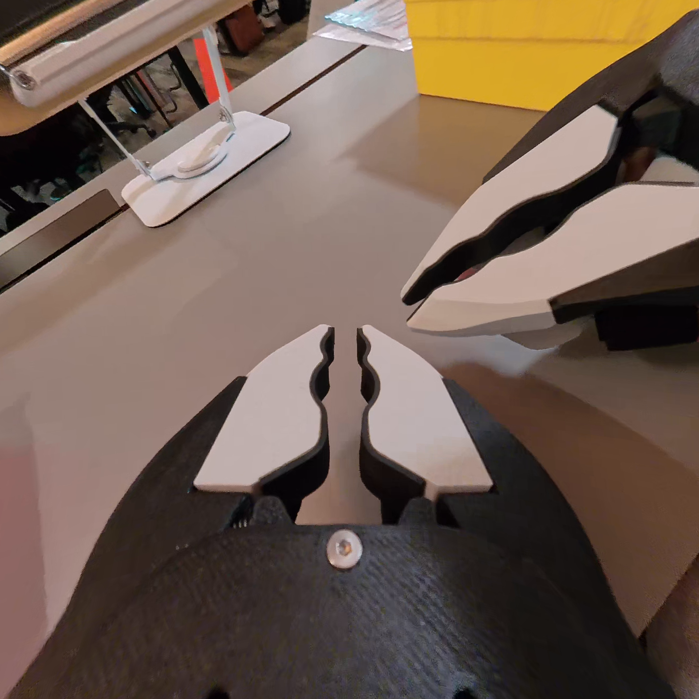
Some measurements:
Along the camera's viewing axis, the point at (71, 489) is 20 centimetres out.
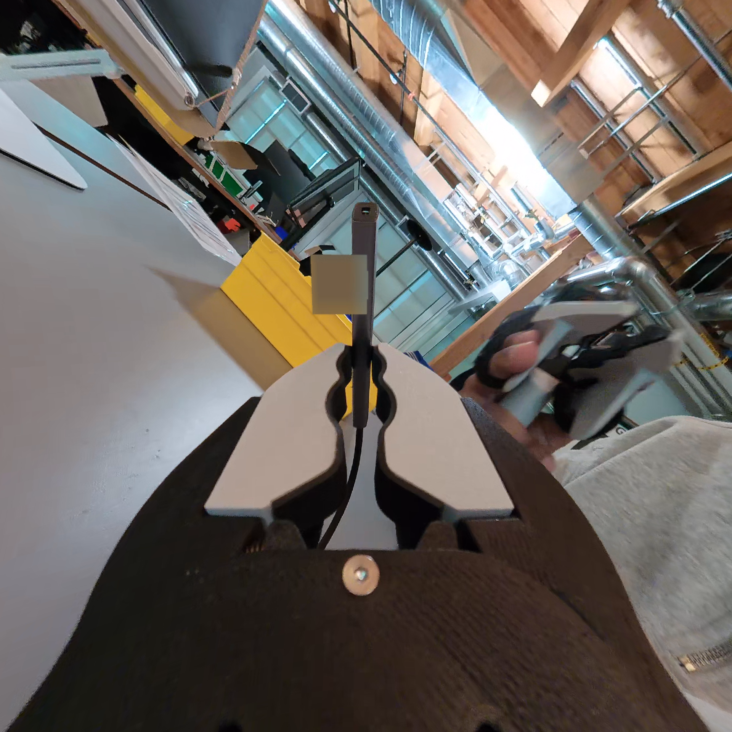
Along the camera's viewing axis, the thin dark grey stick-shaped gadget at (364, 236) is 10 centimetres out.
